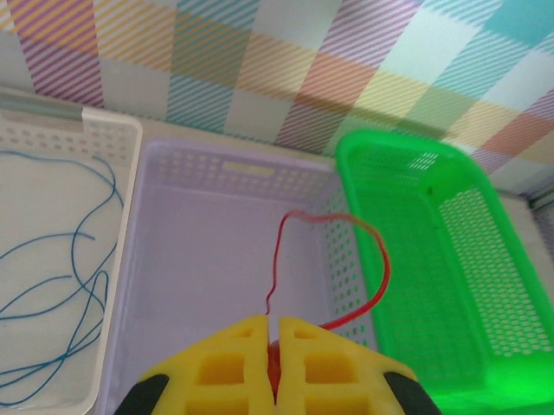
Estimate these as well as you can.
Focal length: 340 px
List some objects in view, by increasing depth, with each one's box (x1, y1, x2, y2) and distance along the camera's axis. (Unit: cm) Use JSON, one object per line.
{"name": "blue wire", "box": [0, 150, 123, 407], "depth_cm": 32.2}
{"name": "white plastic basket", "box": [0, 93, 142, 415], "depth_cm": 41.1}
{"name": "purple plastic basket", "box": [96, 138, 367, 414], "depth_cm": 43.1}
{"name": "green plastic basket", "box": [337, 131, 554, 414], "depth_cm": 50.1}

